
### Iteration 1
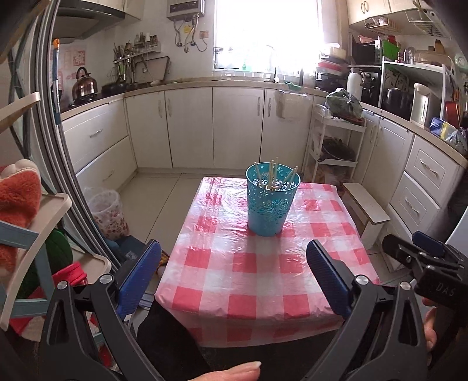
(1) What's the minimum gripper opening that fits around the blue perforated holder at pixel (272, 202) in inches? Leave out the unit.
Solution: 4.3

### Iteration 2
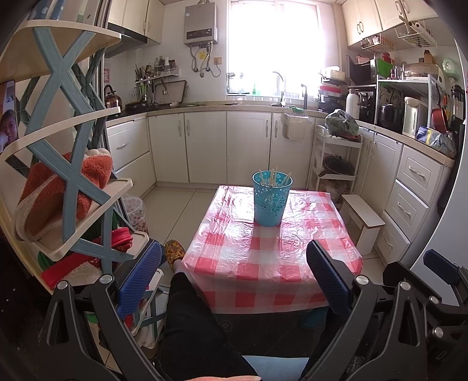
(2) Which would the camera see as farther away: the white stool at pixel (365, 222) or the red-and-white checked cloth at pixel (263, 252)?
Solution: white stool
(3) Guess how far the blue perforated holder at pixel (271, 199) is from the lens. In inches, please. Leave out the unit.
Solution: 21.4
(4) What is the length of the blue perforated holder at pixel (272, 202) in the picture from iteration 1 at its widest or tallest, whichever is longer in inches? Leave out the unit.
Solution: 7.8
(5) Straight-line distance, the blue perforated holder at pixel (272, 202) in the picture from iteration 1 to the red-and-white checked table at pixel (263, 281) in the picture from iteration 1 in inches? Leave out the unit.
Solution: 6.9
